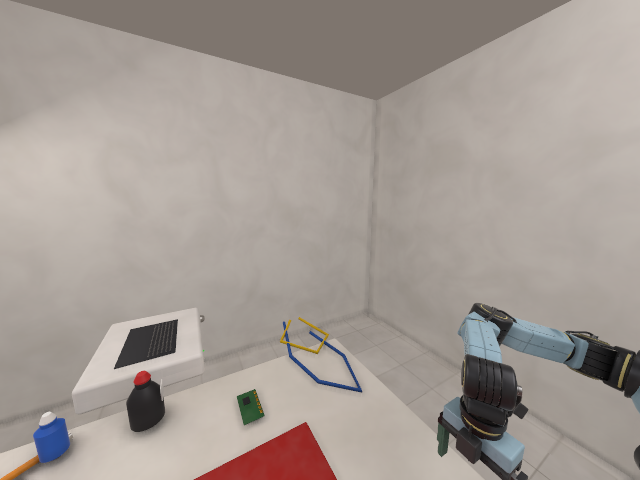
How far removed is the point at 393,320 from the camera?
2.717 metres

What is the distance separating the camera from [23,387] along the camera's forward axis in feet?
5.215

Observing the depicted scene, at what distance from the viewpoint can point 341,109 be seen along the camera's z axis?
2.453m

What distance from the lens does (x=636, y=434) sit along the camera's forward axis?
1.240 meters

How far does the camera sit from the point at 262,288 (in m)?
2.328

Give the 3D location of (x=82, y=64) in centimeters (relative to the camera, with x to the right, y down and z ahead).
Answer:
(-152.6, -112.8, 149.3)

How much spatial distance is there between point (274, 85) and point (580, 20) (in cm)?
202.5

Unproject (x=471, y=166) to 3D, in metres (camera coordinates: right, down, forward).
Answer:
(1.199, -0.582, 1.839)

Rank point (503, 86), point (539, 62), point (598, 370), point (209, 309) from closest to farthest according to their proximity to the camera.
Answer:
point (598, 370) → point (539, 62) → point (503, 86) → point (209, 309)

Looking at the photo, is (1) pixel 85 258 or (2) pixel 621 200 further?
(1) pixel 85 258

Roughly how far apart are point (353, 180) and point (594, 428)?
2.538 metres

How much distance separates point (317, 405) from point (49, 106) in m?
2.292

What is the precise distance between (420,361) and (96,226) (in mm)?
2856

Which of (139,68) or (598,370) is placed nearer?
(598,370)

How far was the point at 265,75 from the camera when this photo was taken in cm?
203.7

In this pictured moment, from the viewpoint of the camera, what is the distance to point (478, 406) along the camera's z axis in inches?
15.39

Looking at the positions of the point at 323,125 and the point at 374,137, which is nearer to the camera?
the point at 323,125

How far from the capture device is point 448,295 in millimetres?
2098

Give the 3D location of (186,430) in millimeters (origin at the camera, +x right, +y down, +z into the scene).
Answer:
(-431, 615, 750)

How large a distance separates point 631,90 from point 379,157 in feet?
5.810

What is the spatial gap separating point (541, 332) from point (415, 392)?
5.034ft

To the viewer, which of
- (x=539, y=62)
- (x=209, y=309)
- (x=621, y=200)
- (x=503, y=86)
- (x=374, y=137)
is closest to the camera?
(x=621, y=200)

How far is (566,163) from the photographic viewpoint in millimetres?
1381
